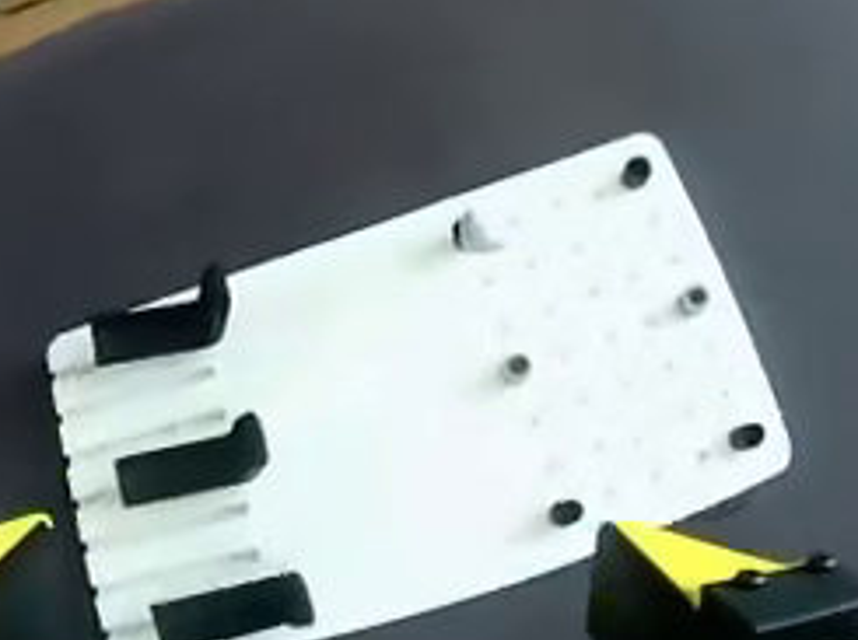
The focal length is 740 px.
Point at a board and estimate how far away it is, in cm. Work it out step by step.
Position in the image: (464, 372)
Opposite edges: (342, 236), (468, 600)
Size in the image = √((468 - 342)² + (600 - 236)²) = 385 px
True size ≈ 16.1 cm
Depth = focal length · true size / size in the image = 740 · 16.1 / 385 = 30.9 cm
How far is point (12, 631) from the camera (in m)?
0.088
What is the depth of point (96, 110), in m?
0.381
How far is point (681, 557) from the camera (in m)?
0.087
